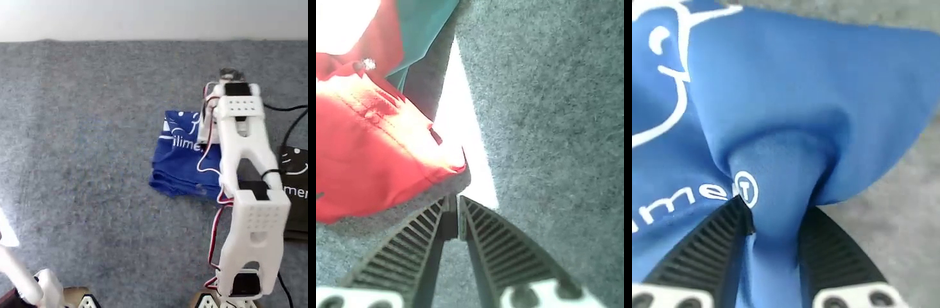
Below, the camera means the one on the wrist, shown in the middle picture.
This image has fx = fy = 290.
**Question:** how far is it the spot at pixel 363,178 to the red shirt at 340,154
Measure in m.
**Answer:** 0.023m

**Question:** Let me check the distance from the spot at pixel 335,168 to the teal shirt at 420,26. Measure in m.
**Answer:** 0.110m

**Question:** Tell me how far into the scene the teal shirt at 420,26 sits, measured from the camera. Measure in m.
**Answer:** 0.198m

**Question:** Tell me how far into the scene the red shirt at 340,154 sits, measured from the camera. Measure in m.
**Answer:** 0.181m

